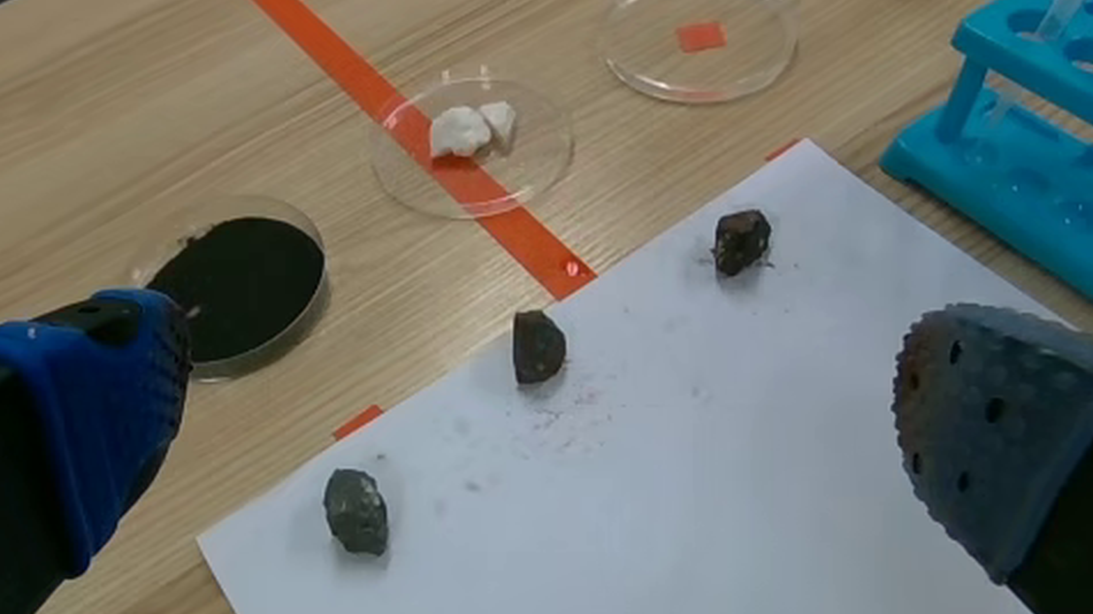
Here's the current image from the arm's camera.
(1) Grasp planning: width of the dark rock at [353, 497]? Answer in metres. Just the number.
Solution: 0.019
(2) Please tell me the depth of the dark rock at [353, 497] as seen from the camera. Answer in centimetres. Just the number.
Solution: 29.7
